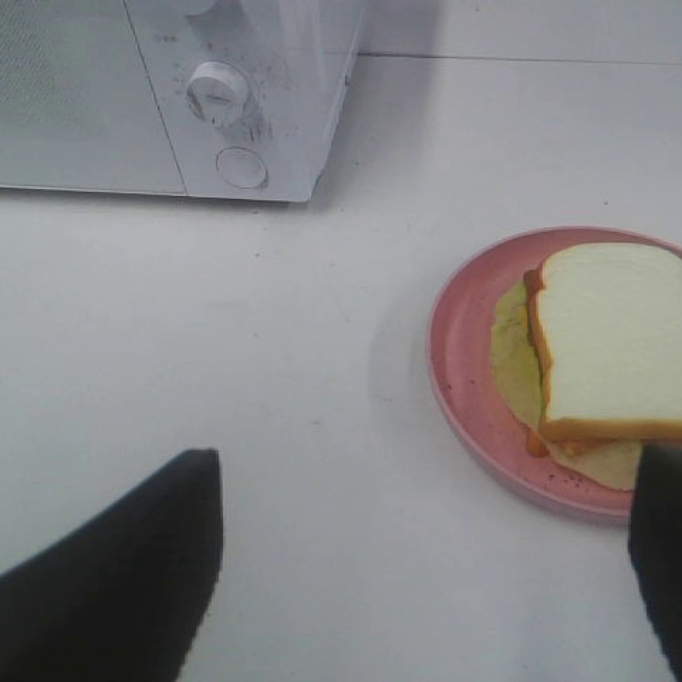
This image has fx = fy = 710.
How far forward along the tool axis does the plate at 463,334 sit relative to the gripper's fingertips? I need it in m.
0.309
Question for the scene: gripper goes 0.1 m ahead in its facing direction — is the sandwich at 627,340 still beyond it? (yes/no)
yes
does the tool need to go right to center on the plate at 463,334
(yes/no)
yes
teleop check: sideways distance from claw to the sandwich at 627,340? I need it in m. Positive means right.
0.114
